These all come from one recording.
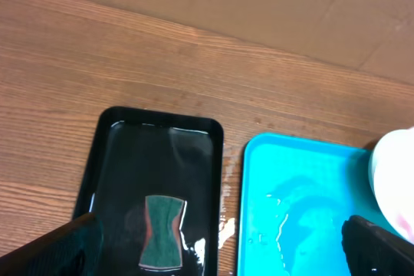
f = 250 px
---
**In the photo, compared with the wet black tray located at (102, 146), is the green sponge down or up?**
down

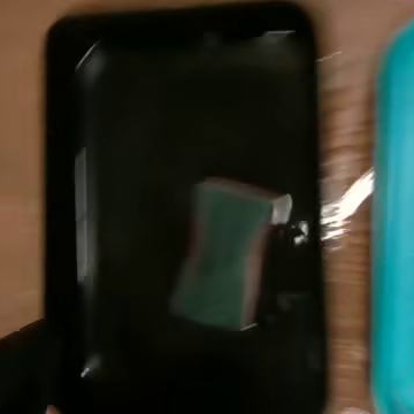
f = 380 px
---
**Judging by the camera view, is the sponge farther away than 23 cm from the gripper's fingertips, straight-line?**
Nope

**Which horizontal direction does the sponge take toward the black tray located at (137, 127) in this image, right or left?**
left

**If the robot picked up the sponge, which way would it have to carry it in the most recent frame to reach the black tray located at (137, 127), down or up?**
up

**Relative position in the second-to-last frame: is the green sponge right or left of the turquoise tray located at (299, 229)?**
left

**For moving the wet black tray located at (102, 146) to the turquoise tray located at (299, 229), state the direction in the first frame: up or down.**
down

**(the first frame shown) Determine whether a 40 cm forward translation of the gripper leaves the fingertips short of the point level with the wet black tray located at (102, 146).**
Nope

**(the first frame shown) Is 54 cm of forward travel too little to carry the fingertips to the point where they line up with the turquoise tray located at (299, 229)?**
Nope

